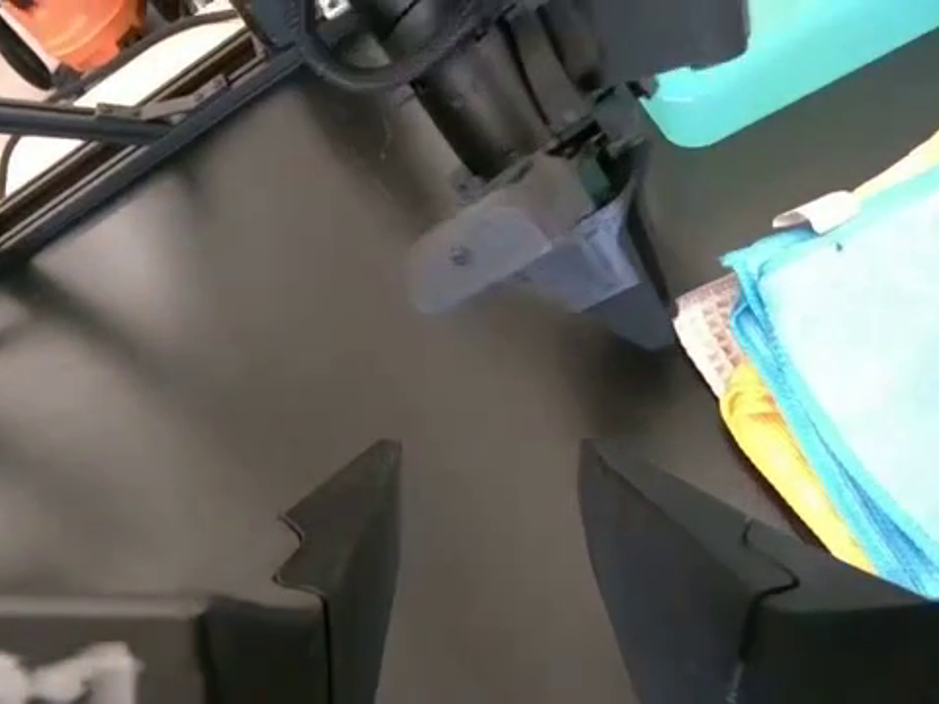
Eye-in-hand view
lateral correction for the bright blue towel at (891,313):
Right
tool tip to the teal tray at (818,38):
31.9 centimetres
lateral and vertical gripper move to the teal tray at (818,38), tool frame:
18.1 centimetres to the right and 9.4 centimetres up
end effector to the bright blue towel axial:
12.4 centimetres
